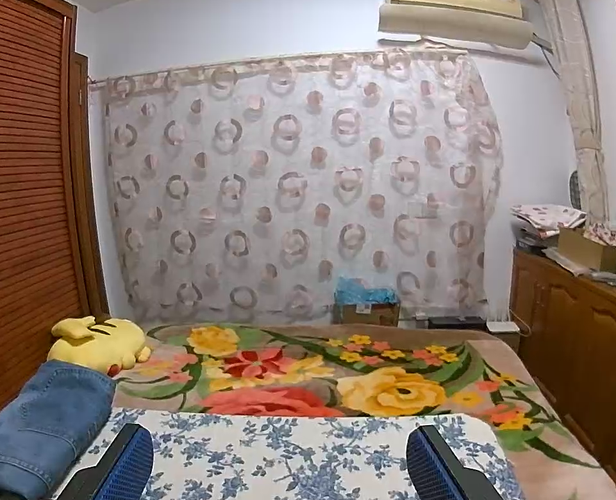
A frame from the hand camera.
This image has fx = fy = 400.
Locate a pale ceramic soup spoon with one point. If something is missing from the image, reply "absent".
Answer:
absent
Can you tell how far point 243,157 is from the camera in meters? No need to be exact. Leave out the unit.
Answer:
2.0
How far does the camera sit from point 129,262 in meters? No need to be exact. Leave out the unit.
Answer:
2.1
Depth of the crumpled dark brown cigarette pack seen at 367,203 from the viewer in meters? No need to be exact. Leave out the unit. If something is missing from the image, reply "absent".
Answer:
absent
